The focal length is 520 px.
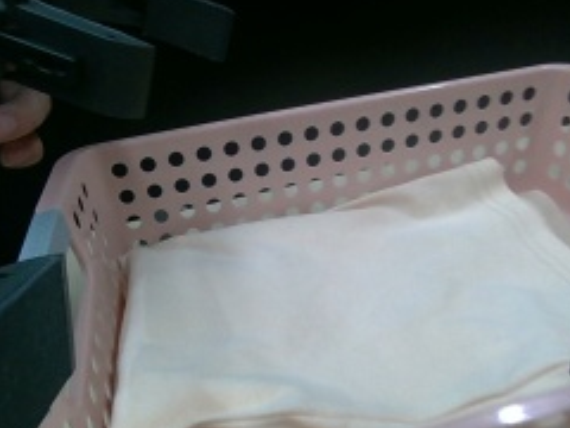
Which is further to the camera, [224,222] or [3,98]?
[224,222]

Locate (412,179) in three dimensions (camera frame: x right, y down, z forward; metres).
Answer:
(0.078, -0.021, 0.320)

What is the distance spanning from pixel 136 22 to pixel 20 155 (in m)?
0.083

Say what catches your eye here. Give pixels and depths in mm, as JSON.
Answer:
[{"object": "basket", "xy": [526, 417], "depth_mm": 119}]

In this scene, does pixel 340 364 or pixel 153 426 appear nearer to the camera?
pixel 153 426

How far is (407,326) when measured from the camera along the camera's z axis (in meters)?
0.238

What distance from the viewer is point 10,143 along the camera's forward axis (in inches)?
9.29

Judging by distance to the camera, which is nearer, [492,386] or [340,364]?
[492,386]

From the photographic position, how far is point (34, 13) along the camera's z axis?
15.0 cm

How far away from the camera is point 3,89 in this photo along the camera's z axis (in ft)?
0.714

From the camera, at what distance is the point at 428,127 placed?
12.08 inches

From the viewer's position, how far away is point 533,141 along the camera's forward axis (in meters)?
0.329

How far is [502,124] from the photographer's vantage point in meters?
0.324

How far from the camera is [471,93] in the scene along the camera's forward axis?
30.5cm

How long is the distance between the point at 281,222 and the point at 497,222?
0.406 ft

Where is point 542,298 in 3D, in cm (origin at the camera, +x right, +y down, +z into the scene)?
(12.1, 4.0, 24.4)

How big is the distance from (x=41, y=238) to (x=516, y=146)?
10.97 inches

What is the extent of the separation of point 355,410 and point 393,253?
11.5cm
